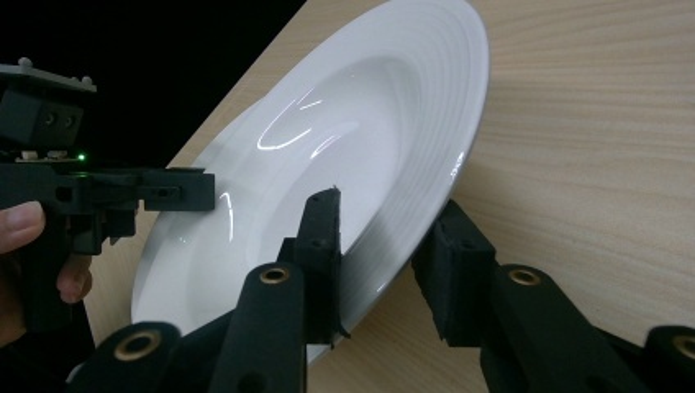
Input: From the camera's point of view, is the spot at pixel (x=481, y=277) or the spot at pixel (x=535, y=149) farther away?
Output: the spot at pixel (x=535, y=149)
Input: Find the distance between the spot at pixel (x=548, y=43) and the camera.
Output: 9 inches
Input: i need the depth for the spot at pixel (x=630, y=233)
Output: 5 inches
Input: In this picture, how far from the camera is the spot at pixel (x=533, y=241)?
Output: 6 inches
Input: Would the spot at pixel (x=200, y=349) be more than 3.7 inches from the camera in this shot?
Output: no
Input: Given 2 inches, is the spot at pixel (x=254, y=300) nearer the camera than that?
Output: no
